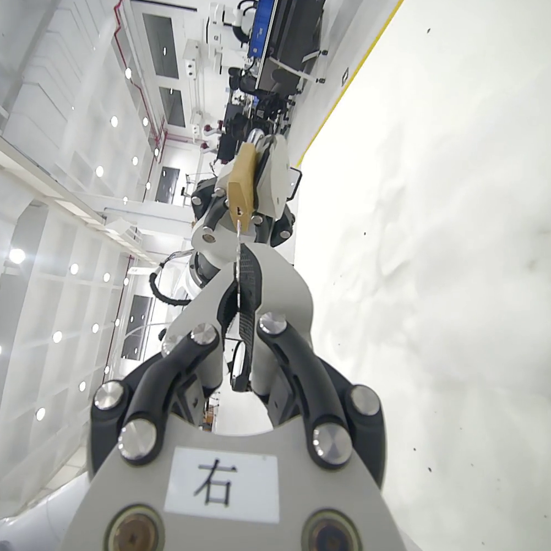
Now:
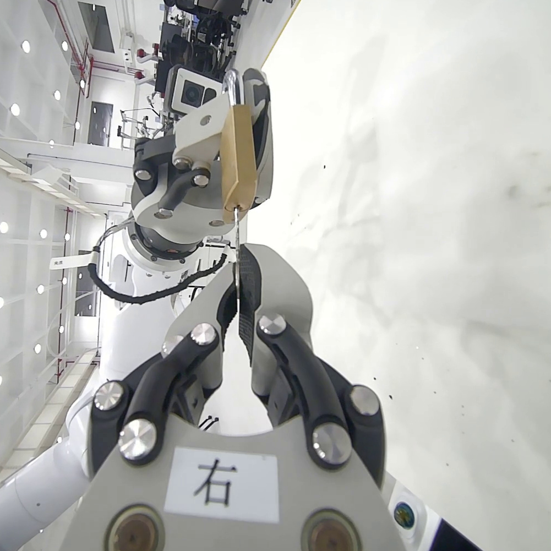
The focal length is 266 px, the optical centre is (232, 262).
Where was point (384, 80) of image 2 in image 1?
[414, 156]
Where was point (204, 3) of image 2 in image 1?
[264, 86]
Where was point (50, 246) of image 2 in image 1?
[110, 289]
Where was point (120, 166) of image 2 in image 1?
[179, 221]
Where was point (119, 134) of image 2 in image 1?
[182, 193]
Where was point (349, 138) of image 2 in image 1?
[385, 205]
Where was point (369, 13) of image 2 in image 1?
[400, 100]
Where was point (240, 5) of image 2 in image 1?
[295, 86]
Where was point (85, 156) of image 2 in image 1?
[151, 211]
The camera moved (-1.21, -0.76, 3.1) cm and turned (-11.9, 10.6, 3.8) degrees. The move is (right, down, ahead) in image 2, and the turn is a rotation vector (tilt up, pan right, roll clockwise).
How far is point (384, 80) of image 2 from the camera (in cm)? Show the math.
Match in image 1: (414, 156)
Lens distortion: too large to triangulate
Depth by eye ≈ 23.8 cm
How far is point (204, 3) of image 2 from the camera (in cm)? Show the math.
Match in image 1: (264, 86)
Lens distortion: too large to triangulate
Depth by eye ≈ 329.8 cm
